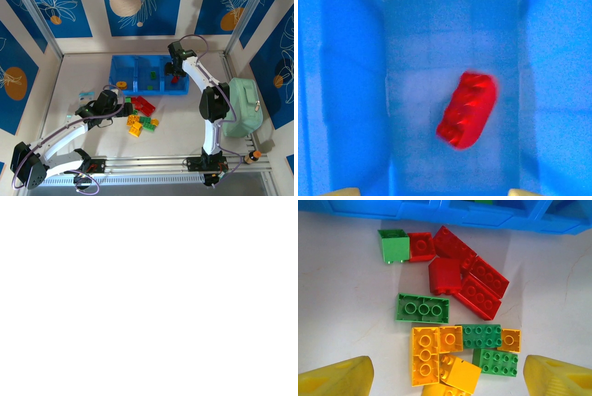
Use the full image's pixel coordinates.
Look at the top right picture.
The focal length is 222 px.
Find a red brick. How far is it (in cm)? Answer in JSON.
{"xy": [467, 109], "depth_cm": 17.8}
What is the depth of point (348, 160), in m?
0.130
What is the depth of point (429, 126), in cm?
21.1
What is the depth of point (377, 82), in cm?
18.6
